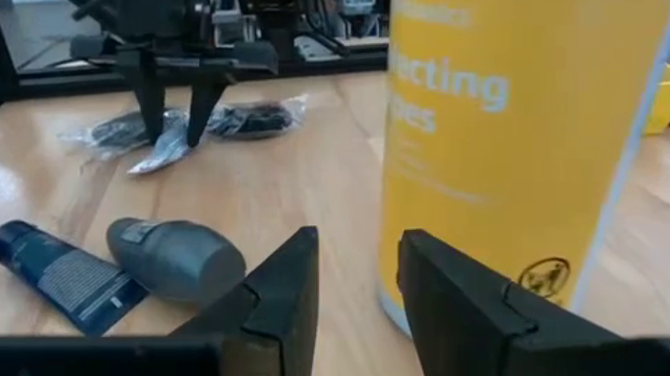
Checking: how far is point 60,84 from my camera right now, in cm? Approx. 56.8cm
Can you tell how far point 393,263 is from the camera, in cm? Approx. 23.3cm
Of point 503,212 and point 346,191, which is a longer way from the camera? Point 346,191
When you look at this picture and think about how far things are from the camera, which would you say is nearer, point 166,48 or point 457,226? Point 457,226
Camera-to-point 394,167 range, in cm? Approx. 20.8cm
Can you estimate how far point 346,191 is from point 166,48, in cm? Approx. 18.9cm
